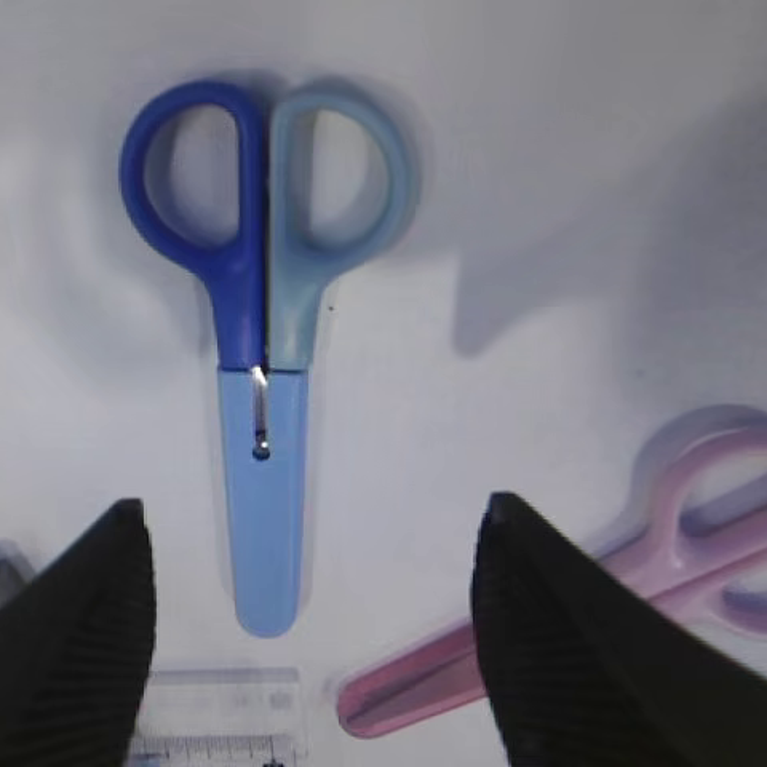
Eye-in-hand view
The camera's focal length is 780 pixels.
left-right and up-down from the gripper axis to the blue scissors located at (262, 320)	Left 0.008 metres, then up 0.016 metres
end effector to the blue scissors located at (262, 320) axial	0.043 metres
